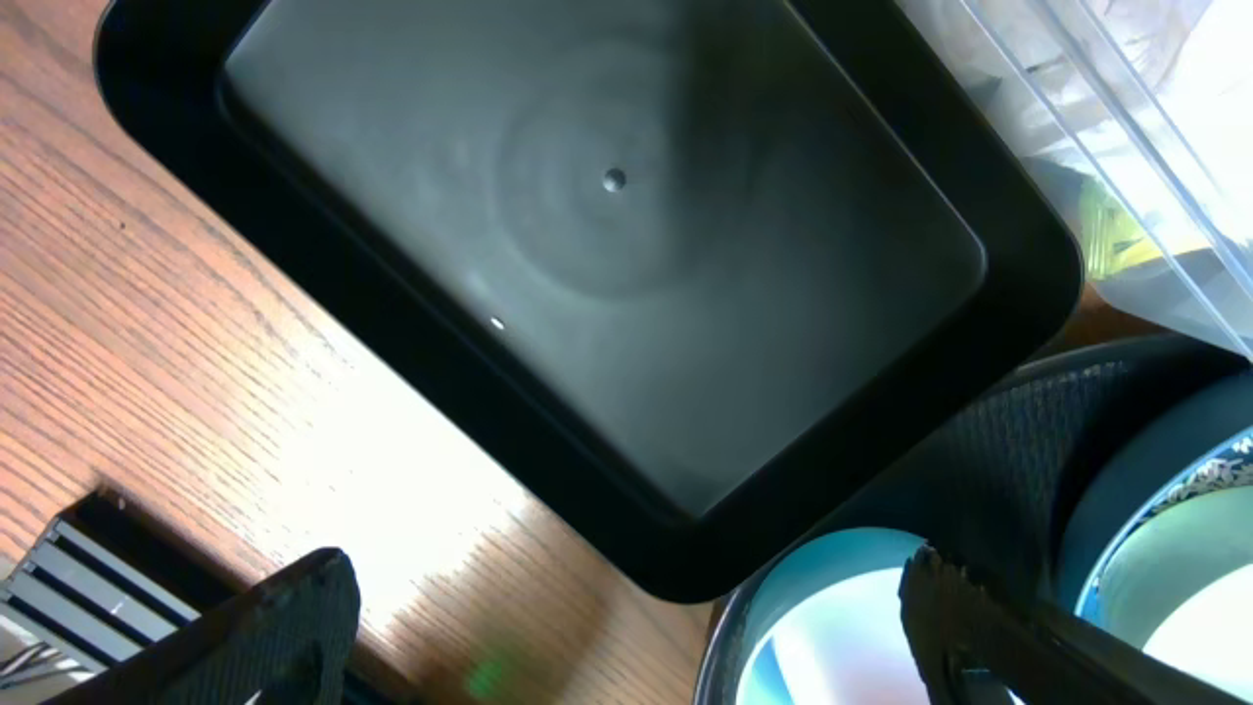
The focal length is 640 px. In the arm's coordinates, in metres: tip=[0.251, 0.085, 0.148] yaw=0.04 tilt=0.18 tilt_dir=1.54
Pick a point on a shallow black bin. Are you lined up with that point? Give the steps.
Shallow black bin: pixel (586, 255)
Where the gripper would land: (625, 329)
Error right in the image ≈ -0.015 m
Error up in the image ≈ 0.029 m
Image right, in the arm's axes = (cos(yaw), sin(yaw)) = (cos(0.04), sin(0.04)) = (0.999, 0.040)
Image up, in the arm's axes = (-sin(yaw), cos(yaw)) = (-0.040, 0.999)
Move = error right * image right + error up * image up = -0.015 * (0.999, 0.040) + 0.029 * (-0.040, 0.999) = (-0.016, 0.028) m
Goal = tip + move = (0.251, 0.085) + (-0.016, 0.028) = (0.235, 0.113) m
Distance to move = sqrt((-0.016)^2 + 0.028^2) = 0.032 m
Lined up (within 0.02 m)? 0.032 >= 0.02, so no
